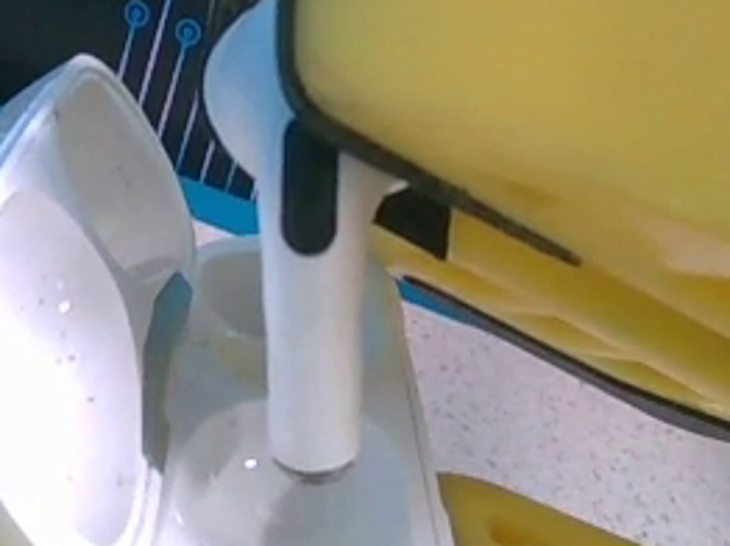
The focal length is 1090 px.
the white earbud at pixel x=313, y=316 to the point at x=190, y=263 straight line - 35 millimetres.
range the point at x=57, y=43 to the point at x=335, y=149 - 690 millimetres.
larger camera distance the white earbud at pixel x=313, y=316 or the point at x=190, y=263 - The point at x=190, y=263.
the point at x=335, y=149 depth estimate - 61 millimetres.
the point at x=204, y=511 depth - 69 millimetres.
the point at x=371, y=508 / the point at x=204, y=511 distance - 11 millimetres.
